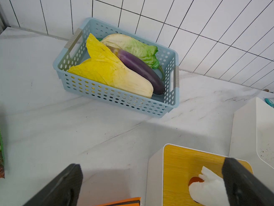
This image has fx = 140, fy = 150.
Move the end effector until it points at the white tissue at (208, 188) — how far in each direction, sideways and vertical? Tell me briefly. 4.7 inches to the right and 7.3 inches down.
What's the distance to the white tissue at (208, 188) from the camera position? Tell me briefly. 10.3 inches or so.
